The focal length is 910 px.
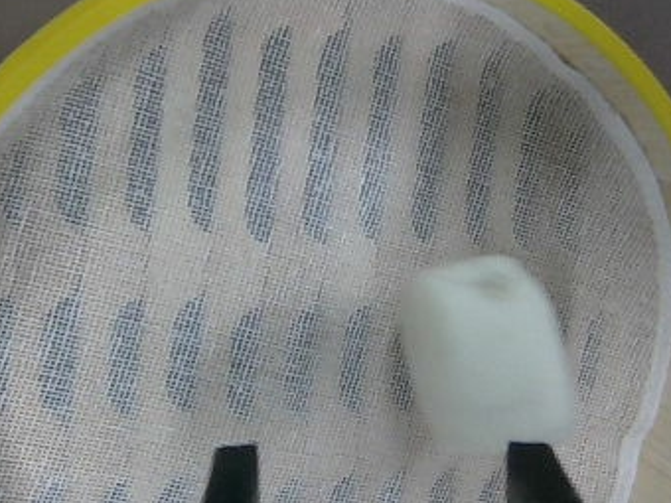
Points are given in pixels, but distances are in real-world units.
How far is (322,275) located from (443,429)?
0.143 feet

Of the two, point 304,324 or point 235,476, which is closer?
point 235,476

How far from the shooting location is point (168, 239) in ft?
0.649

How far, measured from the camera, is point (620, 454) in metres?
0.227

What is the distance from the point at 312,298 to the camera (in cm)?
21.2

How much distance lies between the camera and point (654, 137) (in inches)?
8.16

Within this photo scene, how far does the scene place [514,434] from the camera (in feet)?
0.686

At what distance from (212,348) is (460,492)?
6.8 cm

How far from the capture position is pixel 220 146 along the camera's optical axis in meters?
0.197

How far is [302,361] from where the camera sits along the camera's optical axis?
8.41 inches

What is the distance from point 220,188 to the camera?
199 millimetres

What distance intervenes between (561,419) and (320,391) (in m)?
0.055

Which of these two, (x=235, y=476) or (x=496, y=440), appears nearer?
(x=235, y=476)

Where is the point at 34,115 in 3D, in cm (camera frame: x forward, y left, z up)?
(19.0, 6.4, 2.9)

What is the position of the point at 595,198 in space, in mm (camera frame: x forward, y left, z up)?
(214, -61, 13)

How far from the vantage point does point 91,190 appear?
193mm

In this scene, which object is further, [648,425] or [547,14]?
[648,425]

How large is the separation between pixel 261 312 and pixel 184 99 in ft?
0.169

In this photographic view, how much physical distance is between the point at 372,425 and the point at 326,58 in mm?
86

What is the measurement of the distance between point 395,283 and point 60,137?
83 millimetres

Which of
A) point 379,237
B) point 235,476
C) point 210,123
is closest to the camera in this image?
point 235,476

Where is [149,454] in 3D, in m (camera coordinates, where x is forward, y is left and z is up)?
(0.204, 0.041, -0.044)

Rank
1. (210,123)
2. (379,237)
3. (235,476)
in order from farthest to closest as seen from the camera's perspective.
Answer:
1. (379,237)
2. (210,123)
3. (235,476)
